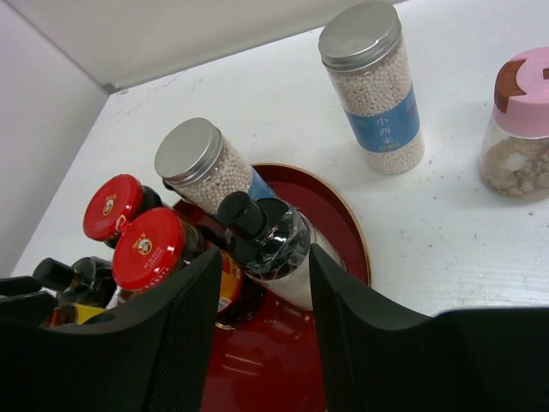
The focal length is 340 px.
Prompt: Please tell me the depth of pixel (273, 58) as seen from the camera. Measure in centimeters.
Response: It's about 53.6 centimeters away.

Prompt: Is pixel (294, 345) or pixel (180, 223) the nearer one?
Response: Pixel (180, 223) is closer.

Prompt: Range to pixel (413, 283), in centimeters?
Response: Pixel (413, 283) sits about 28.3 centimeters away.

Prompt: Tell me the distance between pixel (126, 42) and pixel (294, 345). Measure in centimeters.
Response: Just about 69.5 centimeters.

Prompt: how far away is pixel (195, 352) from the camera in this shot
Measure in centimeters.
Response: That's 10.3 centimeters.

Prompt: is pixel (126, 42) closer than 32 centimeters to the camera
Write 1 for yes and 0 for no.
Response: 0

